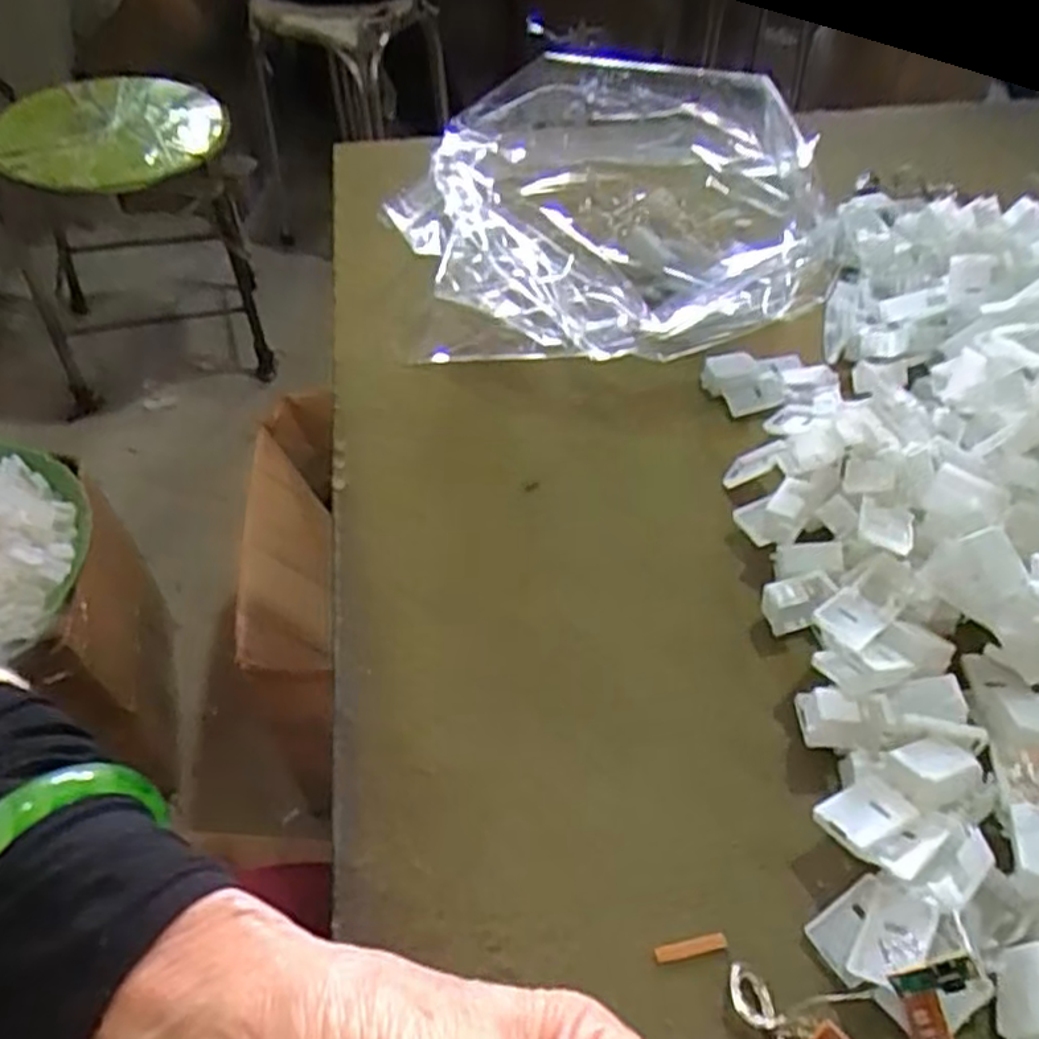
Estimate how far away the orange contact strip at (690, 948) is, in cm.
25.4
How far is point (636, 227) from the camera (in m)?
0.420
